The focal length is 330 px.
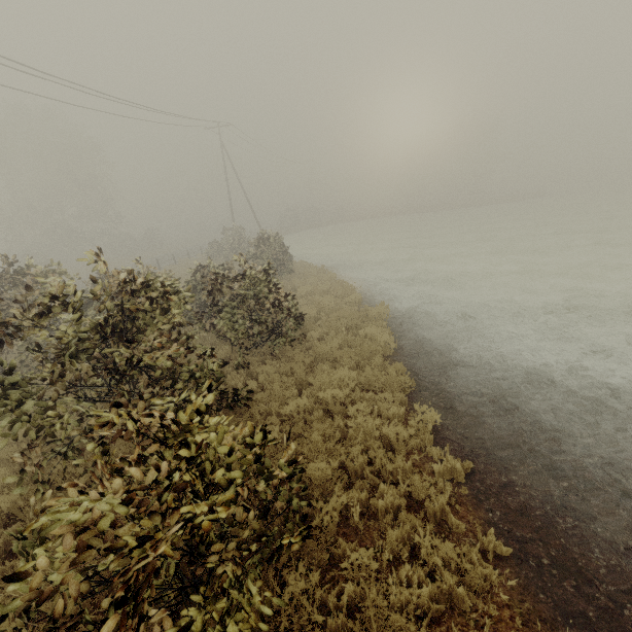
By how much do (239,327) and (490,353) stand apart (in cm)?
658

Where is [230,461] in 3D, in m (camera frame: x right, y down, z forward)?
(-0.63, 1.07, 2.39)

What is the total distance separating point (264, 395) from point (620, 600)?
6036 millimetres

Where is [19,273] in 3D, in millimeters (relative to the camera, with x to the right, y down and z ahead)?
(-8214, -1174, 9069)

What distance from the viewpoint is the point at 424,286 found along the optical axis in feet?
50.5

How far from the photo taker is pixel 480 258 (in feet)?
65.3

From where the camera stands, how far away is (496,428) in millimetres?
6036

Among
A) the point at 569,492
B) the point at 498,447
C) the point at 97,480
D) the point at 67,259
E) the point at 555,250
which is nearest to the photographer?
the point at 97,480

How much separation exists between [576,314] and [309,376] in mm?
9035

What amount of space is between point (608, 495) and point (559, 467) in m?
0.62

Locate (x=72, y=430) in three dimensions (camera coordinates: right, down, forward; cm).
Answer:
(-335, 158, 449)

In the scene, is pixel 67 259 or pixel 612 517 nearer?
pixel 612 517

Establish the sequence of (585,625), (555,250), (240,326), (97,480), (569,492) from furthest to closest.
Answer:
(555,250) > (240,326) > (569,492) > (585,625) > (97,480)

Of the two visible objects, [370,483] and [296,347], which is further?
[296,347]

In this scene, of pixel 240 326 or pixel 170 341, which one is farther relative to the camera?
pixel 240 326

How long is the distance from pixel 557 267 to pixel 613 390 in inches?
468

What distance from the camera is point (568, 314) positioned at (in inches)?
418

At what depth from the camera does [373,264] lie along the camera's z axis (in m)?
21.7

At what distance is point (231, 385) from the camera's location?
8149 mm

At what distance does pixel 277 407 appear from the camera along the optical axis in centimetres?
687
